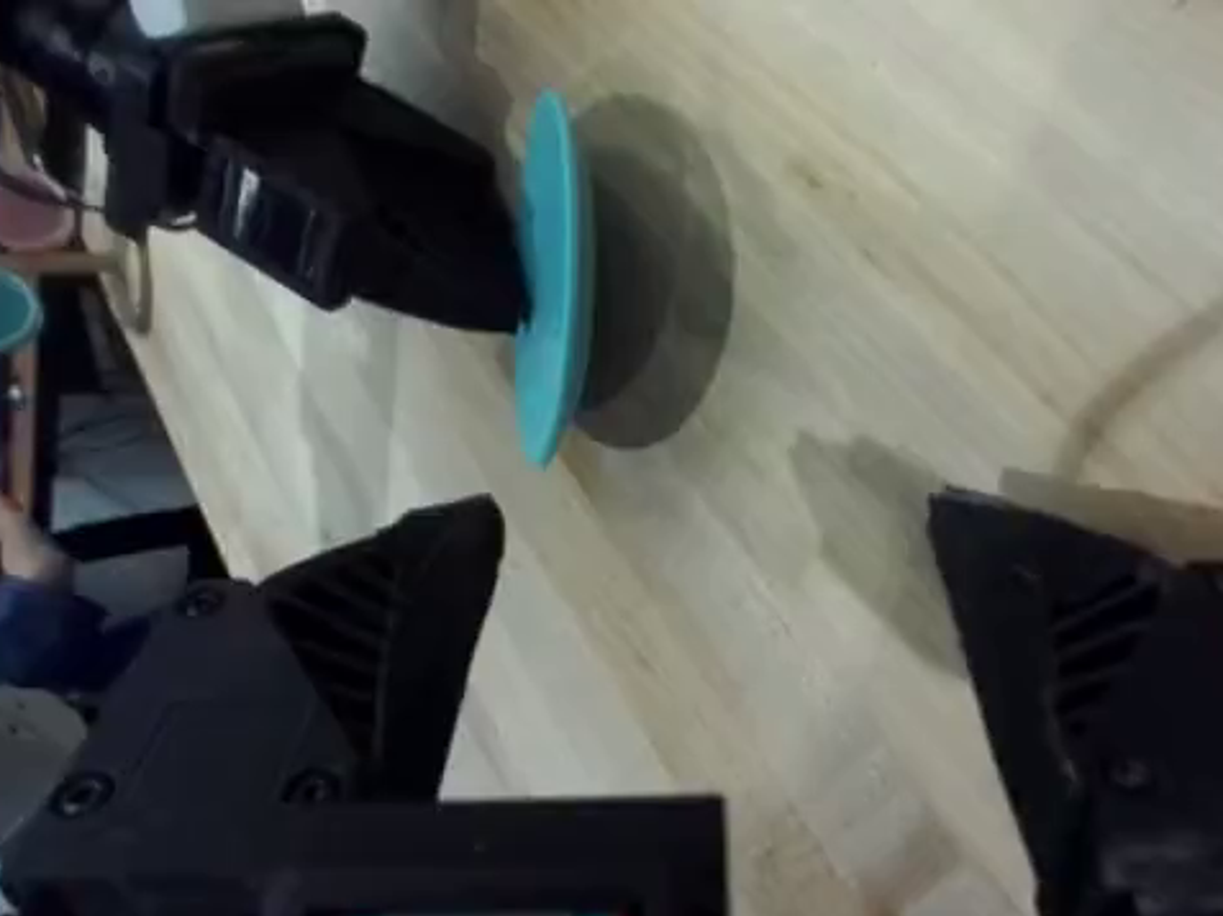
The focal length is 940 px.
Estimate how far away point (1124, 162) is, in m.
0.190
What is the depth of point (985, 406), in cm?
22.0
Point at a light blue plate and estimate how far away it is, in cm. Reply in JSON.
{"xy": [565, 332], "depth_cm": 24.3}
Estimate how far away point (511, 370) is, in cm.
36.2
